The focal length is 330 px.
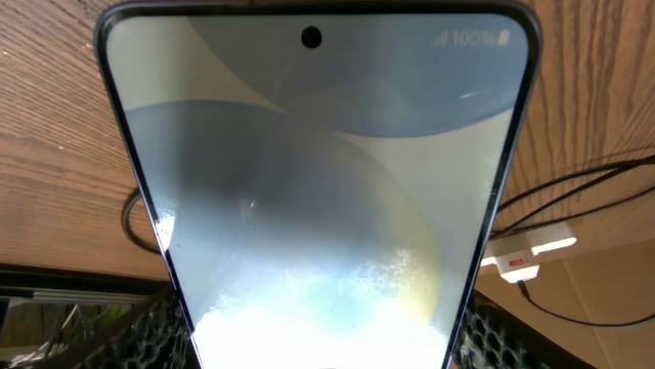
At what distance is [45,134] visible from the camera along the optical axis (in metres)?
0.15

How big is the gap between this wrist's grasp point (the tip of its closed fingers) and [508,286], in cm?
85.4

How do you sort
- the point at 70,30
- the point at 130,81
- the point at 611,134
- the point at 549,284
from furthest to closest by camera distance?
the point at 549,284 → the point at 611,134 → the point at 70,30 → the point at 130,81

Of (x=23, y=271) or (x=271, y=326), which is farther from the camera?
(x=23, y=271)

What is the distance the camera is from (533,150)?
242mm

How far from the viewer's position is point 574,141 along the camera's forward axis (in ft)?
0.79

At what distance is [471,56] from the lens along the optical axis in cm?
5.3

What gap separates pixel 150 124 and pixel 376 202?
4.5 cm

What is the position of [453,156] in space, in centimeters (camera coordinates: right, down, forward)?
(2.3, -0.5, 6.1)

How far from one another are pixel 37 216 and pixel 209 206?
0.23 meters

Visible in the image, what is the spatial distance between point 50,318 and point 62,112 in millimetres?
1342

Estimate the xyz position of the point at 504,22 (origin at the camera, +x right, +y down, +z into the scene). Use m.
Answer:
(0.027, -0.025, 0.050)

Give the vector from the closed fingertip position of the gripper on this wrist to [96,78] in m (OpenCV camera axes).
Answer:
(-0.091, -0.076, 0.035)

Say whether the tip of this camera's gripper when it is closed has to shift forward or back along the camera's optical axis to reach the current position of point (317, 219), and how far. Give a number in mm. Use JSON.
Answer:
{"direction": "back", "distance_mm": 26}

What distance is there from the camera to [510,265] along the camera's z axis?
1.482 ft

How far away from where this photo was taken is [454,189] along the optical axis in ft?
0.21

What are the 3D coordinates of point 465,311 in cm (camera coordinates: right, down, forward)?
(3.5, 3.2, 8.4)

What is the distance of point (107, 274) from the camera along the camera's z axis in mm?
360

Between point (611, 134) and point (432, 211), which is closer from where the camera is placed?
point (432, 211)

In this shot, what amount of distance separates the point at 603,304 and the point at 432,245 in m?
0.90

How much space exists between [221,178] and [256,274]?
0.083 ft

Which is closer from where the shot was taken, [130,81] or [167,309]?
[130,81]

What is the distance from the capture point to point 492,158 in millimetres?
62

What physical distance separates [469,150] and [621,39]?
15.7 cm

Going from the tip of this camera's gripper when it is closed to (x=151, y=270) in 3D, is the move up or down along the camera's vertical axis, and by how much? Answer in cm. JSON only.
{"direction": "down", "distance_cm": 6.1}

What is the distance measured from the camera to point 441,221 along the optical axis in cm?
6.9

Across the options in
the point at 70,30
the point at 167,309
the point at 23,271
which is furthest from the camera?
the point at 23,271
